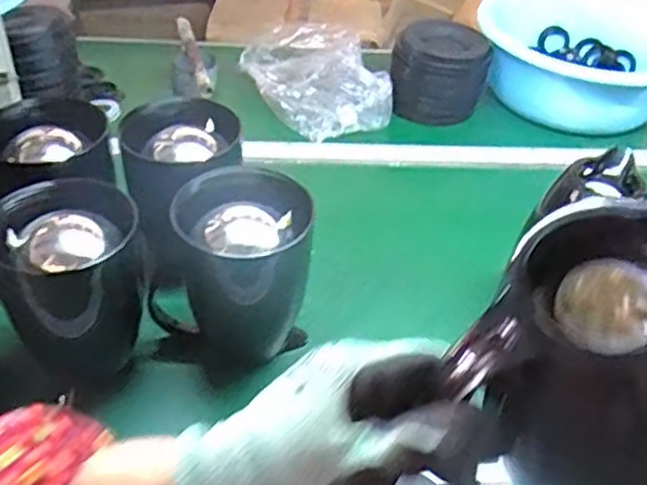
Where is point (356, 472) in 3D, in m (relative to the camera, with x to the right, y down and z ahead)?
(0.013, 0.091, 0.267)

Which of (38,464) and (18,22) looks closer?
(38,464)

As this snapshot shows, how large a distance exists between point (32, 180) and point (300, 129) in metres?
0.498

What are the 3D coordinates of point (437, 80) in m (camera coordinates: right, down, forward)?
(0.190, -0.268, 1.121)

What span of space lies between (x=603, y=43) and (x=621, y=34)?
37 mm

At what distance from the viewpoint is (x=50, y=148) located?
2.337ft

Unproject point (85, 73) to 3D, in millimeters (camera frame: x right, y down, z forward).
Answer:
(-387, -274, 1095)

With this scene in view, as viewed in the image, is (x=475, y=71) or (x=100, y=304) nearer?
(x=100, y=304)

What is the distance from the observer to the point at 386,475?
0.275m

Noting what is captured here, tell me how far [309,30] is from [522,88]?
389mm

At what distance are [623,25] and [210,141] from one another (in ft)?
3.108

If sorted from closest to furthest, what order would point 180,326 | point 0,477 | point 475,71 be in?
1. point 0,477
2. point 180,326
3. point 475,71

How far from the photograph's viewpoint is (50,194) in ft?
2.043

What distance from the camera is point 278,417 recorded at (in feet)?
0.921

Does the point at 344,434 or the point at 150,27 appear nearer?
the point at 344,434

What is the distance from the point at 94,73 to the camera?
3.649 feet

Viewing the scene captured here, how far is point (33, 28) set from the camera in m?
0.947

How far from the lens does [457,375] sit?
27.4cm

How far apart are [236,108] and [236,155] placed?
49.2cm

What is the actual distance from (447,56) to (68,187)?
2.271 ft

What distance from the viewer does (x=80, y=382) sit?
2.286ft

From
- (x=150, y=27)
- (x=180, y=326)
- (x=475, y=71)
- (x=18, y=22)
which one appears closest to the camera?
(x=180, y=326)

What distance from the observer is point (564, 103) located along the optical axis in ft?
3.744
